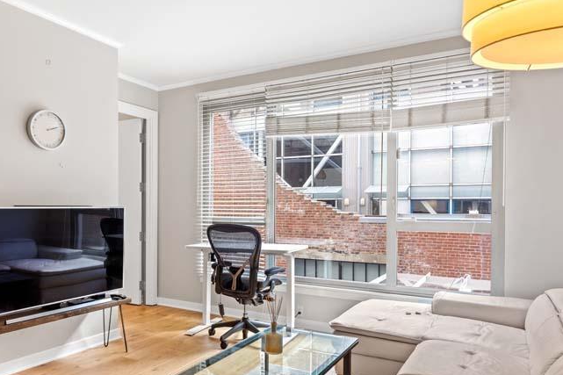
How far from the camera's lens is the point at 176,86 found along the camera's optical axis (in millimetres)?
5132

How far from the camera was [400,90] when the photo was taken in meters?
4.01

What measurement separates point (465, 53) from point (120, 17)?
9.00ft

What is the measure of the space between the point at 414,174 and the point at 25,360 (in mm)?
3495

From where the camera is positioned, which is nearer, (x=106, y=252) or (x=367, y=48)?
(x=106, y=252)

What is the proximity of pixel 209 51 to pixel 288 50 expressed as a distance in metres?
0.74

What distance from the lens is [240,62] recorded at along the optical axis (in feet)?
14.8

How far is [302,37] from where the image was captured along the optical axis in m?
3.87

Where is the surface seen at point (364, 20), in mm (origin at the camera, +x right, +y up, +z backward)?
(635, 1294, -3569)

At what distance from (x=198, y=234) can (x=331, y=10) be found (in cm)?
274

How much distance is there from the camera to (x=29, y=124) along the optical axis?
10.2 ft

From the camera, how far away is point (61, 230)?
3030 millimetres

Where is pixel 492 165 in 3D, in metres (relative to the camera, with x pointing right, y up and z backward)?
(1.67, 0.17, -3.72)

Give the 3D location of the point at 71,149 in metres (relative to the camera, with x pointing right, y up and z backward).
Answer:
(-1.72, 0.31, -3.47)

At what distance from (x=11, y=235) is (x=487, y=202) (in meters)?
3.57

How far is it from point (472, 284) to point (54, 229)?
10.9 feet

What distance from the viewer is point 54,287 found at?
296 cm

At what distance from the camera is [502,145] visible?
3672mm

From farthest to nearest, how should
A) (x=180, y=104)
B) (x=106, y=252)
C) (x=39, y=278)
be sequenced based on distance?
(x=180, y=104), (x=106, y=252), (x=39, y=278)

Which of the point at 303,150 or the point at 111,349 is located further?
the point at 303,150

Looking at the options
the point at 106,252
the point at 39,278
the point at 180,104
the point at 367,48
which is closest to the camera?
the point at 39,278

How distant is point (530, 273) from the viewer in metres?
3.50

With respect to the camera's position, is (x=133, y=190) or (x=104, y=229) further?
(x=133, y=190)
